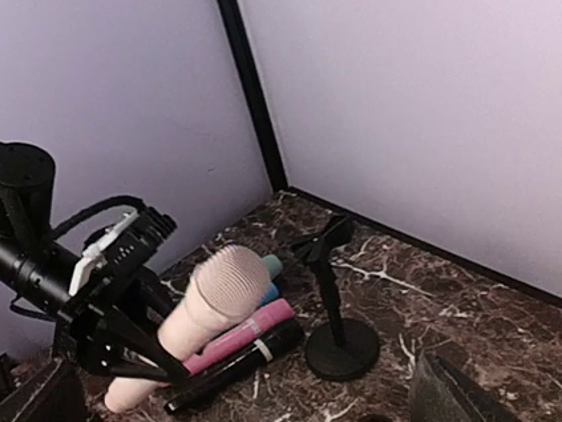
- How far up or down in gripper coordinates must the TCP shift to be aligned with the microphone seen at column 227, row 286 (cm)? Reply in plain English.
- The up/down offset of the microphone seen at column 227, row 286 from the tool axis, in the tool frame, is 11.3 cm down.
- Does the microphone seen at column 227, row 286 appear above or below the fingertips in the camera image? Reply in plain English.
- The microphone seen at column 227, row 286 appears above the fingertips in the camera image.
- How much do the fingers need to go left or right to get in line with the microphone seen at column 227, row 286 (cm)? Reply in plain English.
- The side-to-side move that centers the gripper on the microphone seen at column 227, row 286 is 1.3 cm to the left.
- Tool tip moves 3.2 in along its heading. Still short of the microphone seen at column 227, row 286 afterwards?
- yep
